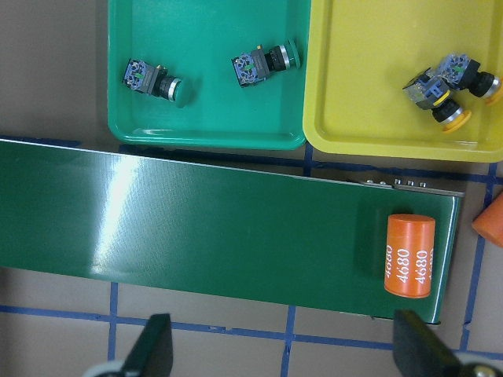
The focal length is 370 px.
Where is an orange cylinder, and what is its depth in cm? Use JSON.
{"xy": [411, 232], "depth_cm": 38.4}
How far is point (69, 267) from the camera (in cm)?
42.6
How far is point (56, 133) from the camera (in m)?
0.483
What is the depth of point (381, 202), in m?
0.407
